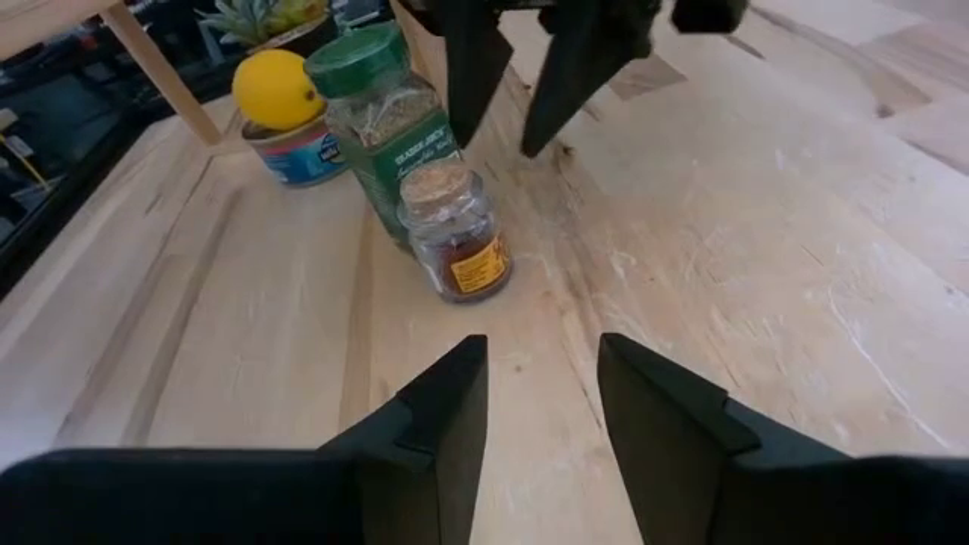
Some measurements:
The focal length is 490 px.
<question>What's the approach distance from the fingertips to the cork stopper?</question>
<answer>10.9cm.</answer>
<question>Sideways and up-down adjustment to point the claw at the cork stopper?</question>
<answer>Left 3.3cm, then up 2.3cm.</answer>
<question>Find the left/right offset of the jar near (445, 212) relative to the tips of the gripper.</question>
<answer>Left 2.8cm.</answer>
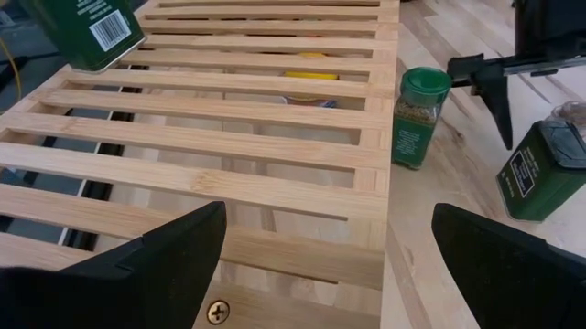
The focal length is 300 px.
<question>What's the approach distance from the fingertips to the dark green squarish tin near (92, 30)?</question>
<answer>13.6cm.</answer>
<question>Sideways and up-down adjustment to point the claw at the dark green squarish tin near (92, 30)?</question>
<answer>Left 15.7cm, then up 7.7cm.</answer>
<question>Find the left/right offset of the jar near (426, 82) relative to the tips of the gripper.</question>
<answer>Right 11.2cm.</answer>
